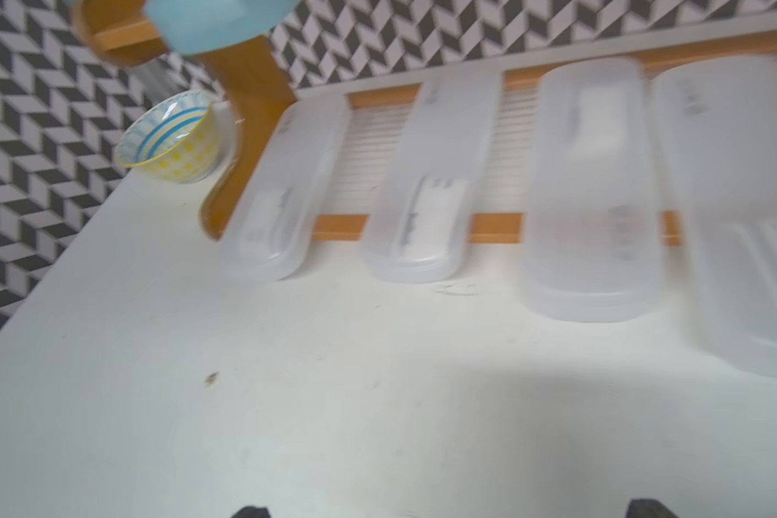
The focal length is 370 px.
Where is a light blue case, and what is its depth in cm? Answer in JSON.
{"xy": [218, 2], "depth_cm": 15.4}
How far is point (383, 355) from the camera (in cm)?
25.4
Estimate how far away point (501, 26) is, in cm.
41.9
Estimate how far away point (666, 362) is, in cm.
20.3
